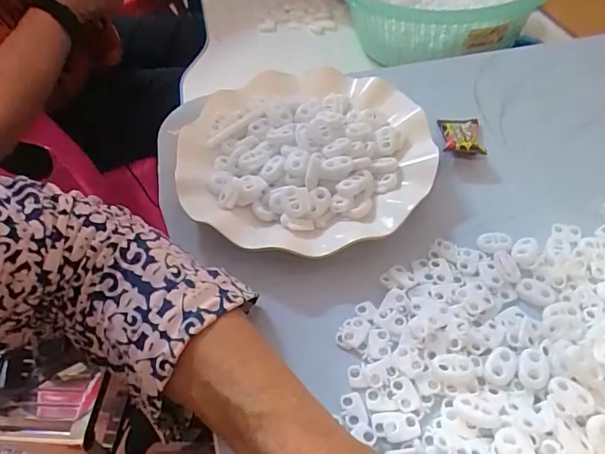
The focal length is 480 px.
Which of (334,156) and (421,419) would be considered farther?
(334,156)

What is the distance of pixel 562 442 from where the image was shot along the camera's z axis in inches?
9.06

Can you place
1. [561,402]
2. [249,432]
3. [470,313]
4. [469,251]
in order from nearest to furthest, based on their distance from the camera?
[249,432]
[561,402]
[470,313]
[469,251]

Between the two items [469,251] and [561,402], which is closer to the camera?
[561,402]

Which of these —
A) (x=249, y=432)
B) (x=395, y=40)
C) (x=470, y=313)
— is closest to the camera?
(x=249, y=432)

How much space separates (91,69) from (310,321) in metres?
0.768

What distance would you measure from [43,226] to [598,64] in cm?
46.5

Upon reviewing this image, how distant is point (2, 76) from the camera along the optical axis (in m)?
0.699

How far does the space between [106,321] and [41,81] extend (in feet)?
1.885

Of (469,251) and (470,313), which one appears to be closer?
(470,313)

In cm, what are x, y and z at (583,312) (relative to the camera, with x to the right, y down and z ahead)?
(16.3, 5.0, 27.9)

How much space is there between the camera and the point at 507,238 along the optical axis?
313mm

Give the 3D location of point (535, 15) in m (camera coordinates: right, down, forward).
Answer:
(0.287, -0.261, 0.594)

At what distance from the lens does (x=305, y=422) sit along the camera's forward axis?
0.661ft

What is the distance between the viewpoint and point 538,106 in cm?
40.6

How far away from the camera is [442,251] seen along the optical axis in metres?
0.313

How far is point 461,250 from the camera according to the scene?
31.2 centimetres

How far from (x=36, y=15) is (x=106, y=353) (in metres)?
0.554

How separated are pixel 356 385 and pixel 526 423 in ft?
0.280

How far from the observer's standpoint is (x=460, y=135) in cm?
36.4

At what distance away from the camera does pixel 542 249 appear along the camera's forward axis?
1.007ft

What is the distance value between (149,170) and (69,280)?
0.599 metres

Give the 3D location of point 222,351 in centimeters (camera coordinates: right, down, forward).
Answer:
(-3.8, 5.9, 22.9)
